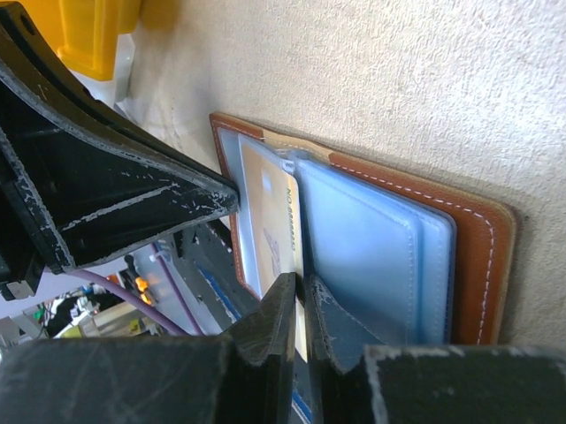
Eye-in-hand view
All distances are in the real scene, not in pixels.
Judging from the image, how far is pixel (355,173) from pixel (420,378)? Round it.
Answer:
roughly 0.09 metres
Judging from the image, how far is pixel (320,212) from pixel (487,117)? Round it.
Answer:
roughly 0.06 metres
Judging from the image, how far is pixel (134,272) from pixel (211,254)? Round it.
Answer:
roughly 0.54 metres
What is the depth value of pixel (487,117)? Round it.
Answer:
roughly 0.08 metres
